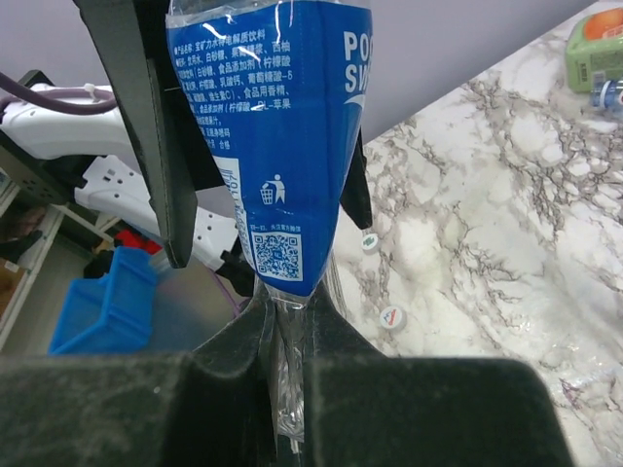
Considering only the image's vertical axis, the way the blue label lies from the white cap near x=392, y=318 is up.
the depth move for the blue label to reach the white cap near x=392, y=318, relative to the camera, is farther
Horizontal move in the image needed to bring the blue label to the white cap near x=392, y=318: right.
